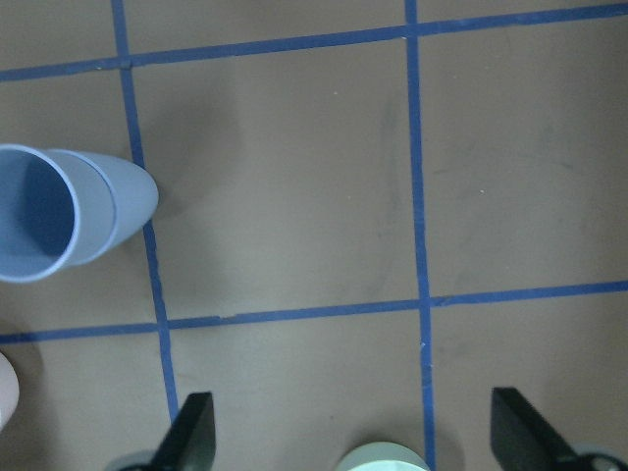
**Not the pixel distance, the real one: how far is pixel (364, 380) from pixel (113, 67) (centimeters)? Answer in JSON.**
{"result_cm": 36.1}

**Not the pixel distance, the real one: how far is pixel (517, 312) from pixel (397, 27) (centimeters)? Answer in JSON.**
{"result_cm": 27.4}

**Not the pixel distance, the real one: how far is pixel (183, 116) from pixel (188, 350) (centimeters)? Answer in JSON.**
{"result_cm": 21.7}

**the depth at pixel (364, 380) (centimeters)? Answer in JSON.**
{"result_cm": 43.6}

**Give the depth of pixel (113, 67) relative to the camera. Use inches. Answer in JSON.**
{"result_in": 15.3}

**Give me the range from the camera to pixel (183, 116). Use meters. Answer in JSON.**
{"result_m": 0.396}

